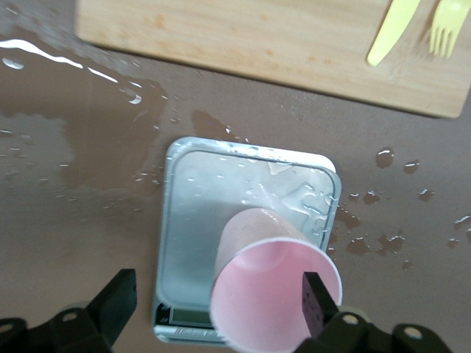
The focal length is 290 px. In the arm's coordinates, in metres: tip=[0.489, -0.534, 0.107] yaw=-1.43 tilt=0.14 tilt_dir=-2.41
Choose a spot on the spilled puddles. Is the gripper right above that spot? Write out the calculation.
Spilled puddles: at (43, 55)
Where the gripper would land: (219, 268)
Gap right in the picture ≈ -0.137 m
Gap up in the picture ≈ 0.150 m
Picture right, in the arm's axes = (cos(yaw), sin(yaw)) = (cos(-1.43), sin(-1.43)) = (0.140, -0.990)
Picture up, in the arm's axes = (-sin(yaw), cos(yaw)) = (0.990, 0.140)
Move = gap right × picture right + gap up × picture up = -0.137 × (0.140, -0.990) + 0.150 × (0.990, 0.140) = (0.129, 0.157) m
New position = tip + move = (0.489, -0.534) + (0.129, 0.157) = (0.618, -0.377) m
Length of the move = √(0.129² + 0.157²) = 0.203 m
Lined up (within 0.02 m)? 0.203 ≥ 0.02, so no
